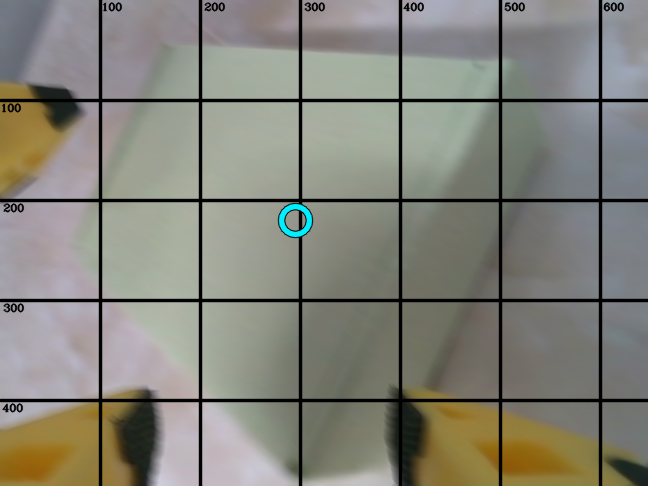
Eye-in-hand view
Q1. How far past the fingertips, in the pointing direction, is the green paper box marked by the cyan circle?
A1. approximately 0.045 meters

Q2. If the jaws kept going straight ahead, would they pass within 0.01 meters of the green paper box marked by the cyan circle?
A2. no

